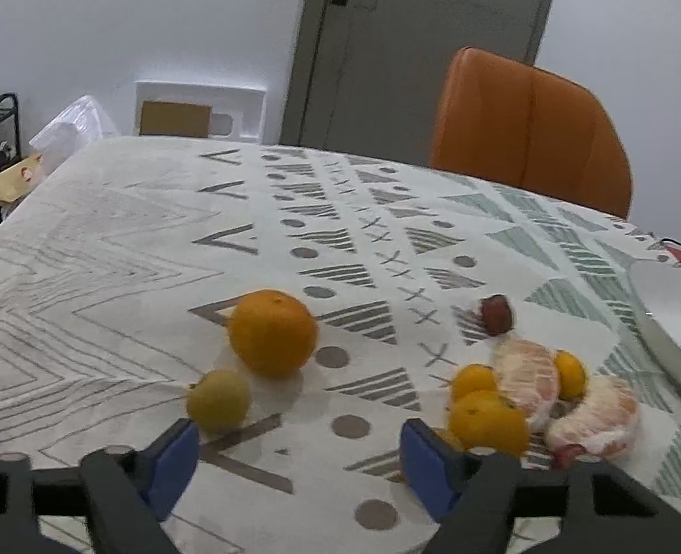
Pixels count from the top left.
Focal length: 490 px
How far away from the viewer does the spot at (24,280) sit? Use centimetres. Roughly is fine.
24 cm.
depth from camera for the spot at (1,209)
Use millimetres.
1356 mm.
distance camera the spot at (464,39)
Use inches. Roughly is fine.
62 in.
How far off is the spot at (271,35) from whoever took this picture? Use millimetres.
1497 mm.
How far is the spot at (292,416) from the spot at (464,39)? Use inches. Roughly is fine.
68 in.
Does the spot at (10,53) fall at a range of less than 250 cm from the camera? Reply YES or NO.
YES.
